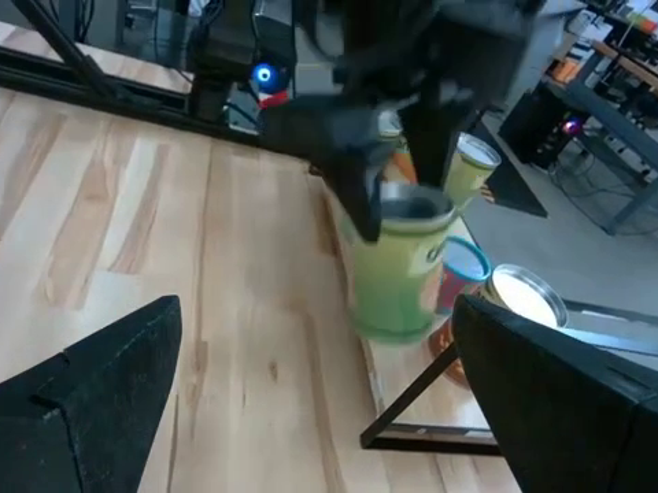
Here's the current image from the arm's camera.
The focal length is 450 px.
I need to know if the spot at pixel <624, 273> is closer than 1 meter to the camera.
No
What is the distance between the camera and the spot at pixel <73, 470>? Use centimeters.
About 5.9 centimeters
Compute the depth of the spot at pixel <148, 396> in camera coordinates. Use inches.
About 3.3 inches
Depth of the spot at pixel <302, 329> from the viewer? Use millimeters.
About 450 millimeters
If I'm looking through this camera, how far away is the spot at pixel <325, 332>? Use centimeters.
About 45.9 centimeters
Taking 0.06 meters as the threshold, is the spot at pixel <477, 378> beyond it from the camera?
Yes
